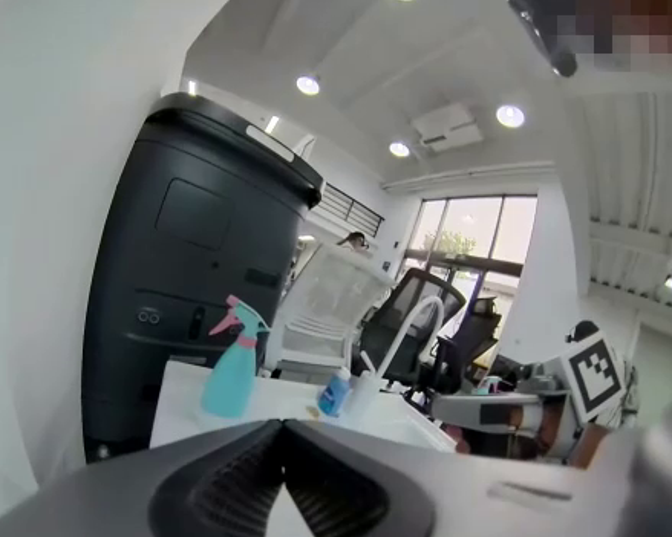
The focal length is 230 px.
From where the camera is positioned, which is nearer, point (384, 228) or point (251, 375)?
point (251, 375)

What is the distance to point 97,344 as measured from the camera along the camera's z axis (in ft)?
1.008

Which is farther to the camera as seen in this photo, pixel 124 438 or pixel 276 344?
pixel 276 344

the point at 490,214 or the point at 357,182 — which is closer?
the point at 490,214

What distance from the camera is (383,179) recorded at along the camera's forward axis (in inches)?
282.52

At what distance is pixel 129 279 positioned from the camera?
0.356m

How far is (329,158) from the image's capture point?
6088 mm

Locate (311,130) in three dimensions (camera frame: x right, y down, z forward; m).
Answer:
(-0.499, -3.509, 5.550)

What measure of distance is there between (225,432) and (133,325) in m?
0.489

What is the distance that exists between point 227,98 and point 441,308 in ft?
20.971

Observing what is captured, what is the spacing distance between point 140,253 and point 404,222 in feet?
23.345

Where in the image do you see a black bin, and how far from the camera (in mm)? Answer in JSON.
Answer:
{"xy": [192, 286], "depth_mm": 457}

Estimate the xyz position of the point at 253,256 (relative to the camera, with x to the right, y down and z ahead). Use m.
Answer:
(-0.210, -0.036, 0.567)

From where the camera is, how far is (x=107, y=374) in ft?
1.047

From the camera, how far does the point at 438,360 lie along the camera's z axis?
145.2 cm

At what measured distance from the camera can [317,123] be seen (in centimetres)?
552.2

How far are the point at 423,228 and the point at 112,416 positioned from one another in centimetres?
716.0

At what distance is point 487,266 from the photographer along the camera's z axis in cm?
484.2
